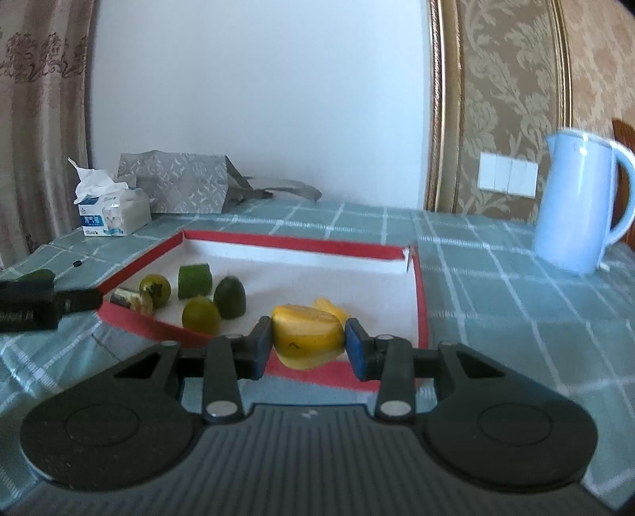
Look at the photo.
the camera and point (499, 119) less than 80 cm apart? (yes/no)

yes

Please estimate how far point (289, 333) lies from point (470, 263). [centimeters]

35.3 cm

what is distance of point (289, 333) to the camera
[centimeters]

12.8 cm

